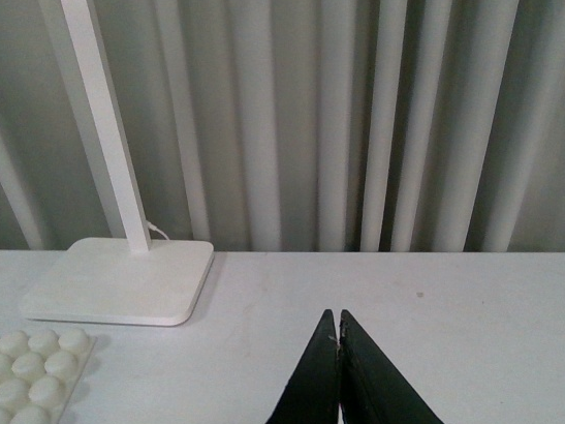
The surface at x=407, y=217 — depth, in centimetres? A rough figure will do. 59 centimetres
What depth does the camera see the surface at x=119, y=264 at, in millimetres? 563 millimetres
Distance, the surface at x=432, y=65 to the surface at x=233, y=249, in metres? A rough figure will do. 0.40 metres
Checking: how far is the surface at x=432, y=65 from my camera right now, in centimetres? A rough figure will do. 49 centimetres
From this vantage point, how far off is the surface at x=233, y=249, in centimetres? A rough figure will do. 68 centimetres
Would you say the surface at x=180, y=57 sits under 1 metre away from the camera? yes
